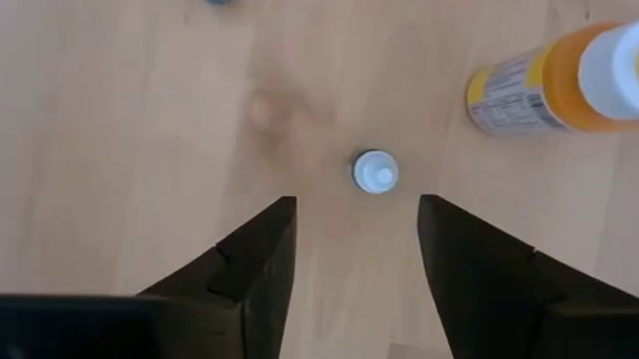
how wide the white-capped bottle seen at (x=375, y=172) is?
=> I'd say 0.8 inches.
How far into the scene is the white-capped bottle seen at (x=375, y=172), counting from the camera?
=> It's about 6.7 inches away.
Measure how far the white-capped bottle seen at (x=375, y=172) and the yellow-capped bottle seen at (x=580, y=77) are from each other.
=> Somewhere around 3.1 inches.
